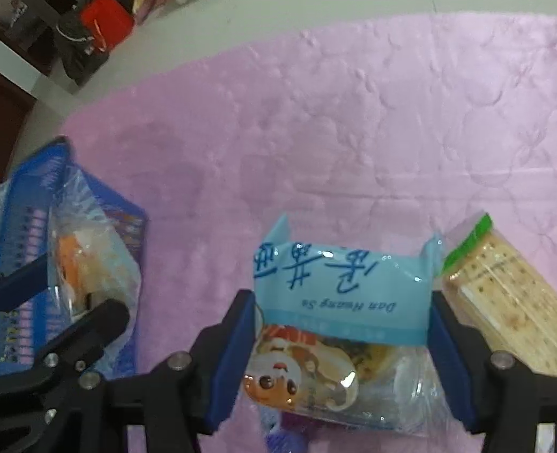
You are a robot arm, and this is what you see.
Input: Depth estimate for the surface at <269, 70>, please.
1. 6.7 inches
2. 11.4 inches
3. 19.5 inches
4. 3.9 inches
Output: 2
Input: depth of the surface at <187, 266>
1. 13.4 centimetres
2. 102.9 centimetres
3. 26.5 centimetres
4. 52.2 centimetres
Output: 3
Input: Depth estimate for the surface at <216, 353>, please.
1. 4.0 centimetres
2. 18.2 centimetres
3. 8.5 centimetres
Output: 3
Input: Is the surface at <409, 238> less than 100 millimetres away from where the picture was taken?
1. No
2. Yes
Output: 1
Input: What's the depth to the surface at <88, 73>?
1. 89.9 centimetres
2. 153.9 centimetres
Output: 2
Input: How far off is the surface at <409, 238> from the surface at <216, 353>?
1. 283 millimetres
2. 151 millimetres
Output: 2
